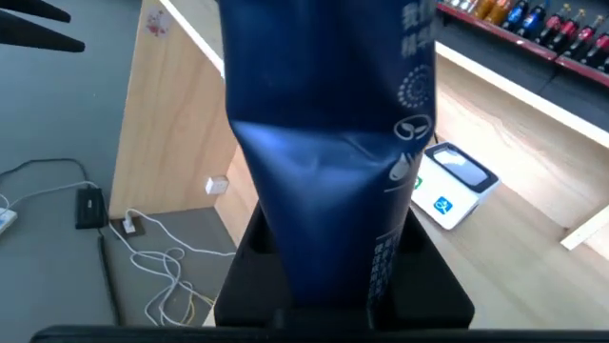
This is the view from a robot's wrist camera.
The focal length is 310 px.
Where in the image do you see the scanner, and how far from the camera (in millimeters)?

[455, 181], 335 mm

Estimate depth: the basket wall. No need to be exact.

I can't spot any basket wall.

